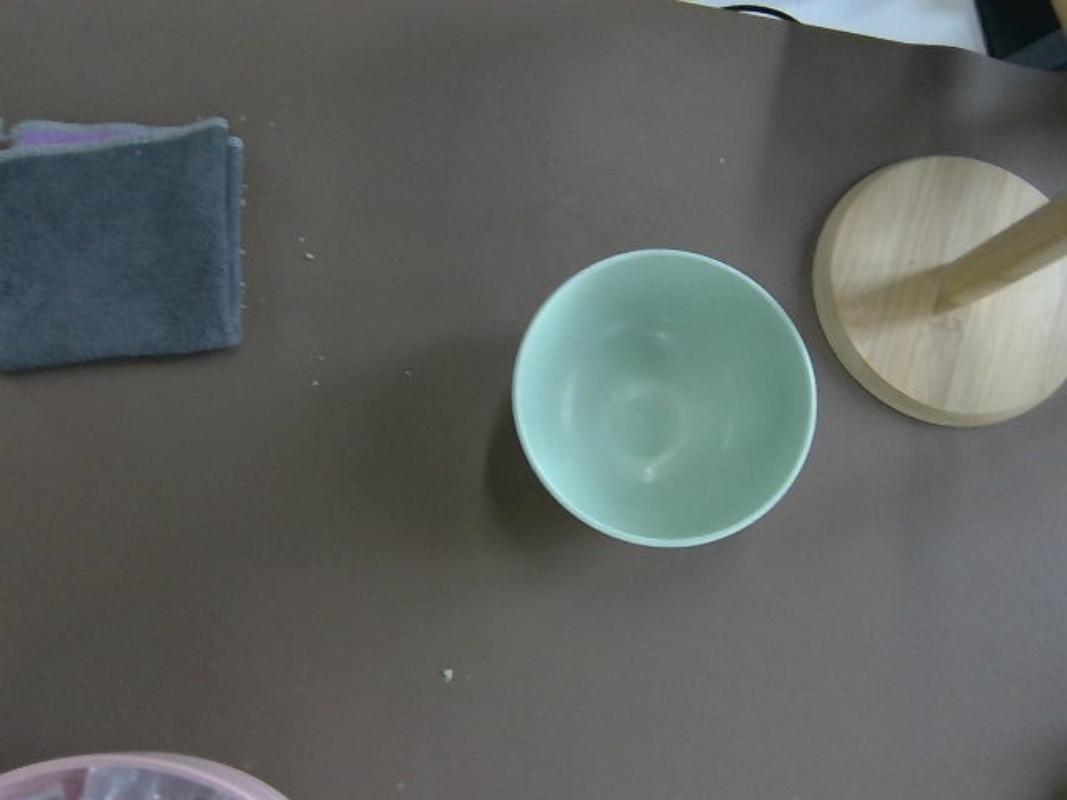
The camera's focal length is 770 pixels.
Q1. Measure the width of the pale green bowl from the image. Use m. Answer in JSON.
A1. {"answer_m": 0.132}

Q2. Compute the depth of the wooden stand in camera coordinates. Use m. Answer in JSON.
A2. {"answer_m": 0.406}

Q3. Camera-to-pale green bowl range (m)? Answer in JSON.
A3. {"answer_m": 0.388}

